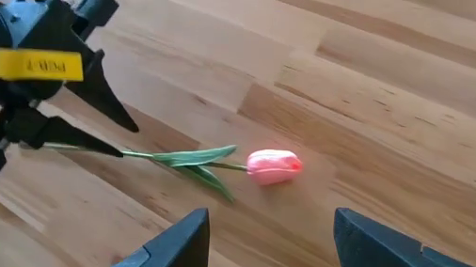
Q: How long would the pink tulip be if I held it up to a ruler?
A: 2.0in
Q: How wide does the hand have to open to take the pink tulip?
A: 1.2in
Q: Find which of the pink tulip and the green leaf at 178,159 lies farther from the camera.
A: The green leaf
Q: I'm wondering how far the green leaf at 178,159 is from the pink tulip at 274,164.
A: 4.1in
